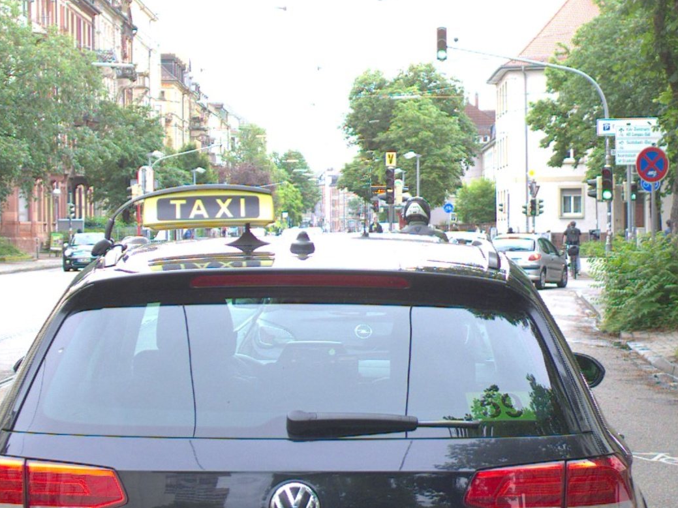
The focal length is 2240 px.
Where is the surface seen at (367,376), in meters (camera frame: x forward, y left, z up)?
(4.90, -0.06, -0.27)

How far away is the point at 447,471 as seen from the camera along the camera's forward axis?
4.81 m

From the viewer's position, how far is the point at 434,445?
4.90m

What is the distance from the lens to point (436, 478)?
4930mm

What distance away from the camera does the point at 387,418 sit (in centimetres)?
492

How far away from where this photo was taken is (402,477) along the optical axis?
4.94m

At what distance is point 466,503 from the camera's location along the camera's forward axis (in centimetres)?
487

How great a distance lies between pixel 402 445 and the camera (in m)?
4.94

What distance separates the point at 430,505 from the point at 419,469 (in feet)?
0.45

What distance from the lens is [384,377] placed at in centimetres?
491

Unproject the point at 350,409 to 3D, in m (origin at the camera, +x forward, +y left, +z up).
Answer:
(4.88, -0.02, -0.34)

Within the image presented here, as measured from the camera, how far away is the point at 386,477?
195 inches

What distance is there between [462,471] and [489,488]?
9cm

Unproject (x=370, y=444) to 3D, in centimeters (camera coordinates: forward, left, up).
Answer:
(498, -7, -42)
